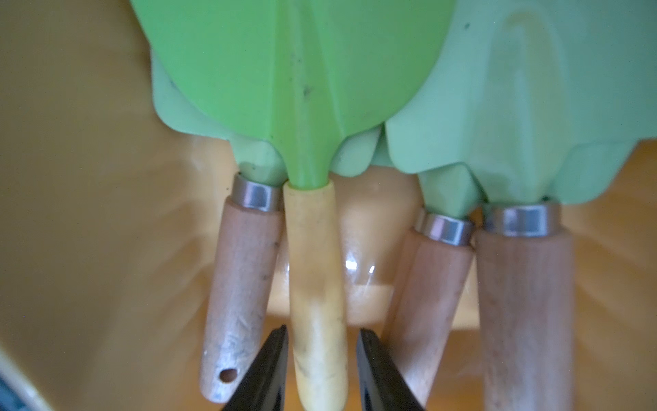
**depth check: the surface at [112, 302] vs the surface at [229, 341], which is farther**
the surface at [229, 341]

**Work out how far the surface at [247, 381] is from the green shovel @ [313, 249]. Use inches.**
1.6 inches

**Check whether the surface at [123, 199] lies at a greater depth than the surface at [212, 370]. (Y/N)**
N

**Can you tell how far the green shovel @ [313, 249] is from the camera, in inches?**
3.0 inches

**Measure the surface at [136, 341] to the surface at [181, 196], straight line. Use inches.**
1.8 inches

**When you look at this picture and think about how far things are from the camera, which would you say is nearer, the surface at [181, 196] or the surface at [247, 381]?**
the surface at [247, 381]

**Where along the depth axis is the surface at [136, 341], counting from the camera, in inches?**
2.9 inches

**Compute the norm of the vector from the surface at [123, 199] to the surface at [212, 370]. Use inches.**
2.8 inches

